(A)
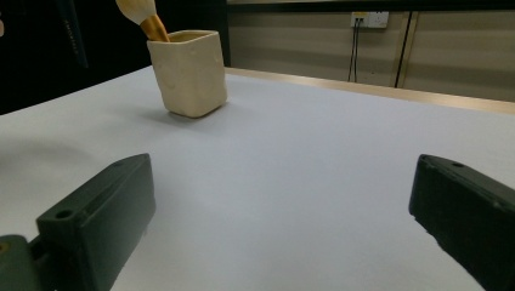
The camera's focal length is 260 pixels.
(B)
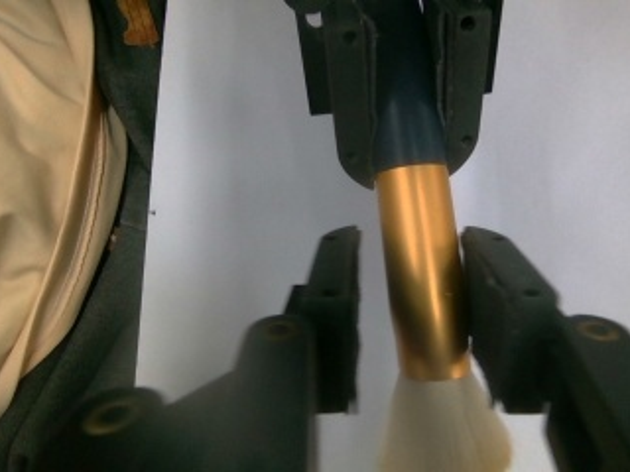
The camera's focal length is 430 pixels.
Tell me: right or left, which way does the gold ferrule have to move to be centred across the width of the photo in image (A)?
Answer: right
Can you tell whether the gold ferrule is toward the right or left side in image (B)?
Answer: right
